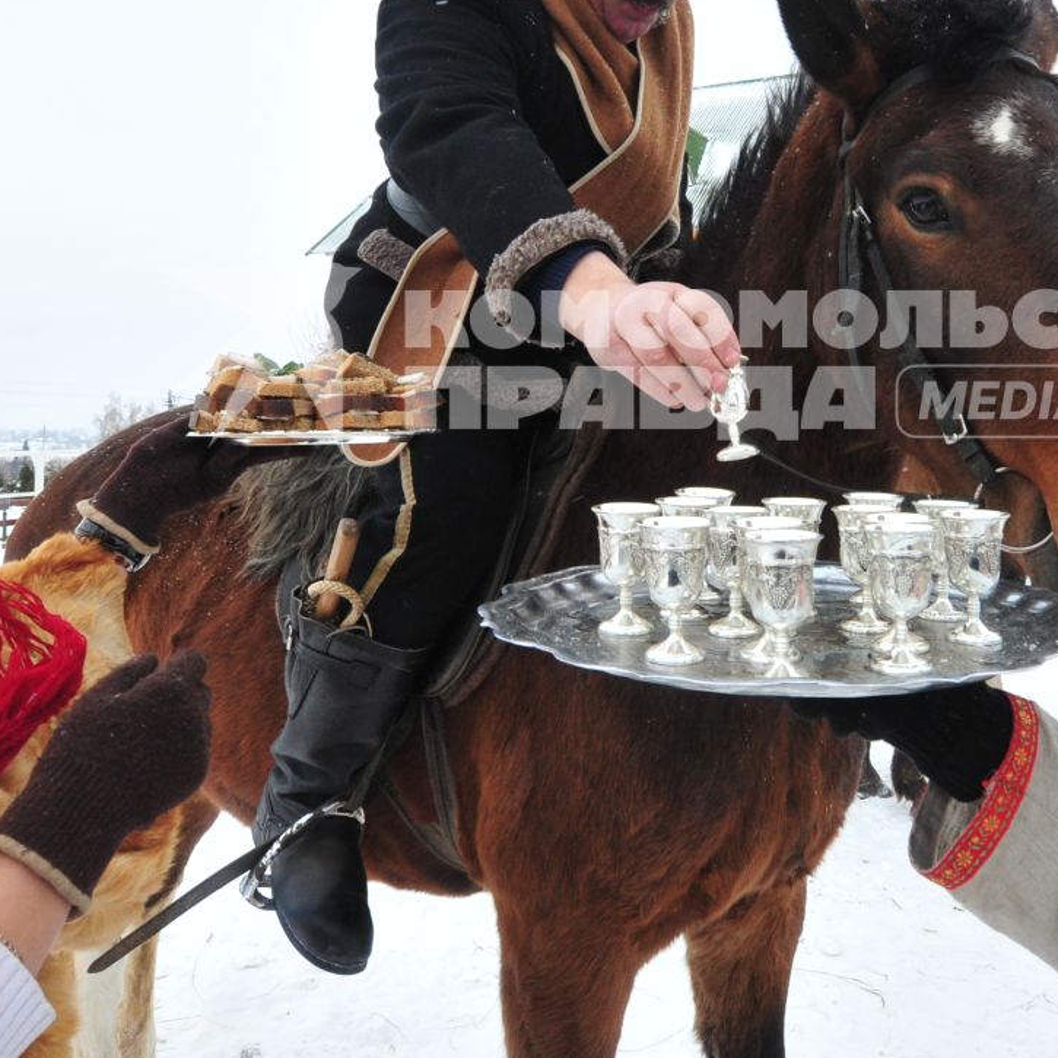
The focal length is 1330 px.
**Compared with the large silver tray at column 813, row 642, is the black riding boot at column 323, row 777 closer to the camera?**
Nope

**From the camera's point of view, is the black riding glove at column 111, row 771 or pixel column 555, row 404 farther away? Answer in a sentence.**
Pixel column 555, row 404, it's more distant.

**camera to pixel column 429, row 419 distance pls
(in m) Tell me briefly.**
Maybe 1.30 meters.

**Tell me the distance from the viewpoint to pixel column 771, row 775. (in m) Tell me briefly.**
Roughly 1.28 meters from the viewpoint.

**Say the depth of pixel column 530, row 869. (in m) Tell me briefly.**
1.28 meters.

